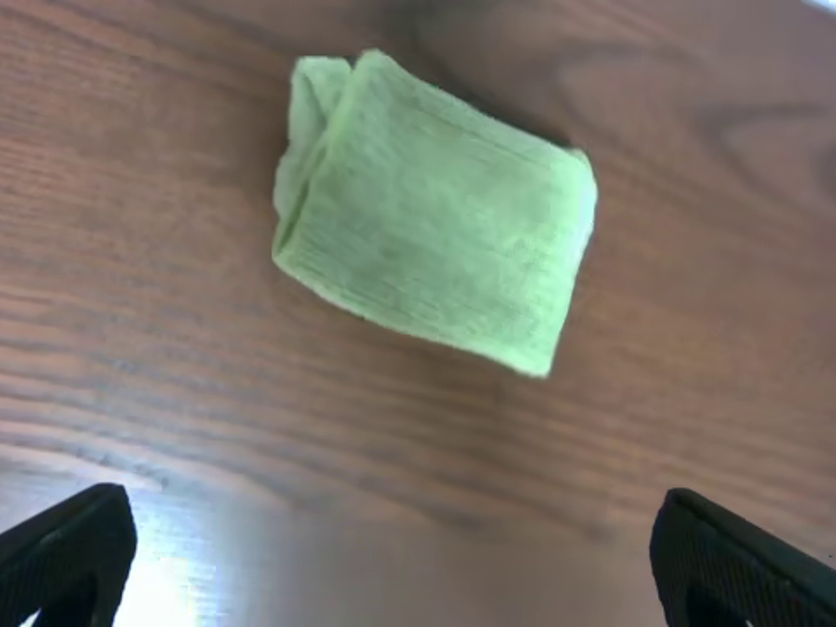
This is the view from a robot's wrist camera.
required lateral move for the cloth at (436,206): right
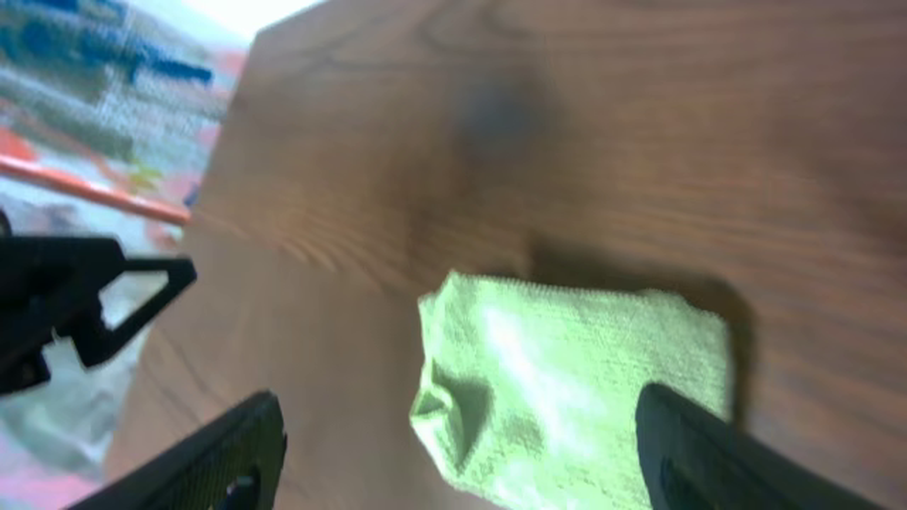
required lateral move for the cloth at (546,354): right
